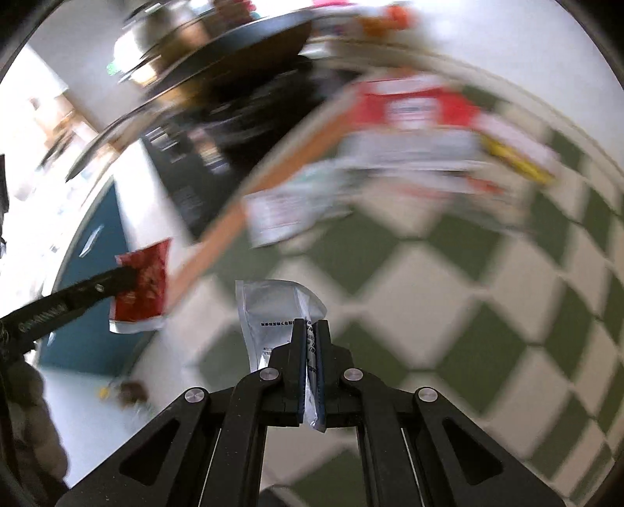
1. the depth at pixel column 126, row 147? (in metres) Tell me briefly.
In this image, the depth of pixel column 126, row 147 is roughly 0.580 m.
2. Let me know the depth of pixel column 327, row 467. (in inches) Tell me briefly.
Measured from the camera, pixel column 327, row 467 is 5.6 in away.
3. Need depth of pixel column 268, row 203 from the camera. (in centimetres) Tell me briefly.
Relative to the camera, pixel column 268, row 203 sits at a depth of 24.5 cm.
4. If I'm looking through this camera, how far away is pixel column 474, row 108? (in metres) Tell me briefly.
From where the picture was taken, pixel column 474, row 108 is about 0.204 m away.
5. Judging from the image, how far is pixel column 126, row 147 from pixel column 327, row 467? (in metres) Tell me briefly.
Pixel column 327, row 467 lies at a distance from pixel column 126, row 147 of about 0.988 m.
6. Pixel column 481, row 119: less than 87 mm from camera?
No
